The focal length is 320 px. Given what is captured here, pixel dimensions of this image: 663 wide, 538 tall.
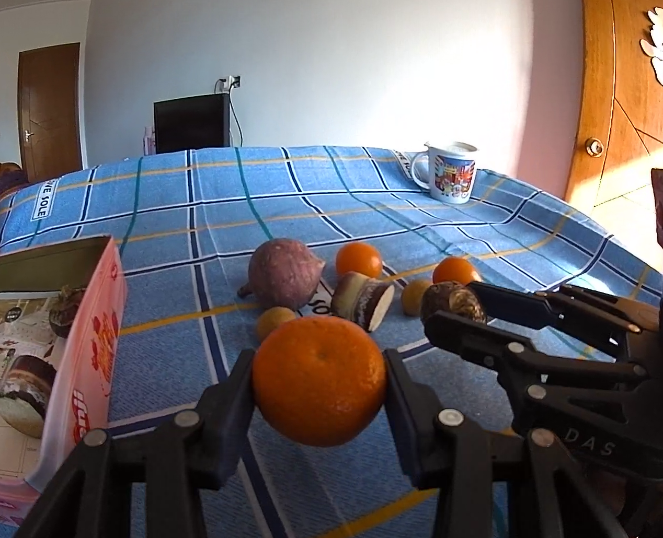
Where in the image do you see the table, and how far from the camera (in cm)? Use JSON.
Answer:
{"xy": [275, 190], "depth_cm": 44.2}

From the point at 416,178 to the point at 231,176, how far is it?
317 mm

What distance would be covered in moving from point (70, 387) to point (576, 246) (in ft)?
1.748

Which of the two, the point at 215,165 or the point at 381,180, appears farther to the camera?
the point at 381,180

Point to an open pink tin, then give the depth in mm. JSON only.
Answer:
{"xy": [82, 337], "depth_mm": 114}

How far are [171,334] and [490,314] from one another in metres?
0.192

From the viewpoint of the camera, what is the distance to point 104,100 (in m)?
2.446

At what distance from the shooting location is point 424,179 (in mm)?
557

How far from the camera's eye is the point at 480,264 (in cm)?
29.4

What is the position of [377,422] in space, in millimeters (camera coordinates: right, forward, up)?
(22, 140, -73)

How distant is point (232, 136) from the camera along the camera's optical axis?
166.9cm

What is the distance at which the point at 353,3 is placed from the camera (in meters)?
1.056

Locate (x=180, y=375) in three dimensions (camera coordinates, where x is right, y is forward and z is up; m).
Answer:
(-0.080, 0.151, -0.057)

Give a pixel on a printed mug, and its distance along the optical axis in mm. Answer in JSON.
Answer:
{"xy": [450, 172], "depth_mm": 484}

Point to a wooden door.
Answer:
(652, 91)

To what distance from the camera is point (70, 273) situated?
0.195 metres

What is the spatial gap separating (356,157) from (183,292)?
1.355 feet

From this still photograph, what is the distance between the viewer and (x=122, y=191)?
0.363 meters

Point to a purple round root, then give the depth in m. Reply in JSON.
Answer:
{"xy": [283, 271], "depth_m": 0.191}

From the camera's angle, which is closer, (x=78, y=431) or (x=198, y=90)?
(x=78, y=431)

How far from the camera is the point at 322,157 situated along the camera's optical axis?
0.512 meters

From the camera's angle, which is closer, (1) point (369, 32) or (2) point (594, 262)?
(2) point (594, 262)
